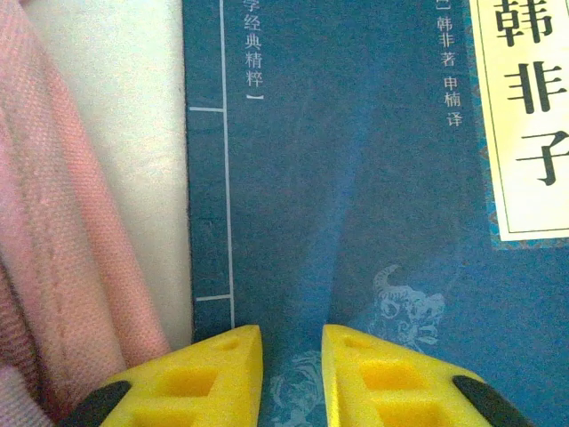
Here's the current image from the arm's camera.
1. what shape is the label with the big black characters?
rectangular, as far as it shows
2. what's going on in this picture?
a yellow two-fingered gripper is over a dark blue book with chinese writing, with some pink cloth lying to the left on a pale surface.
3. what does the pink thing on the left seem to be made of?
woven fabric
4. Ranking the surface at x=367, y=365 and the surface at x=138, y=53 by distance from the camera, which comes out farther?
the surface at x=138, y=53
